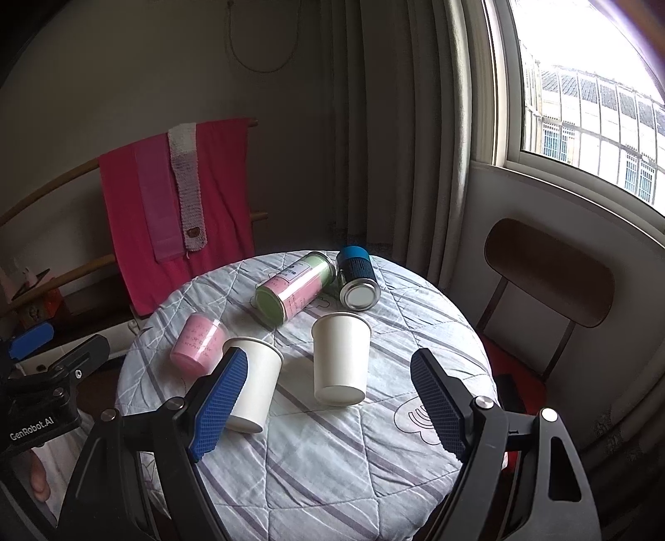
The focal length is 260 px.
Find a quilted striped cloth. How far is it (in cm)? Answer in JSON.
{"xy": [368, 470], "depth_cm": 19.2}
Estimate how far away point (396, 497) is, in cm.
16.4
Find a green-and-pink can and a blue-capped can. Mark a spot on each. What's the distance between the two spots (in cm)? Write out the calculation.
Green-and-pink can: pixel (296, 286), depth: about 37.3 cm
Blue-capped can: pixel (358, 288), depth: about 37.9 cm
Offset in the image plane: about 9.2 cm
Depth offset = 37.9 - 37.3 = 0.6 cm
Total distance = sqrt(offset in the image plane^2 + depth offset^2) = sqrt(9.2^2 + 0.6^2) = 9.2 cm
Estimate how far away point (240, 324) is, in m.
0.38
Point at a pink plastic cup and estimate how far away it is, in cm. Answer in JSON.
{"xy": [197, 350], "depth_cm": 27.2}
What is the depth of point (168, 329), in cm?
36.2
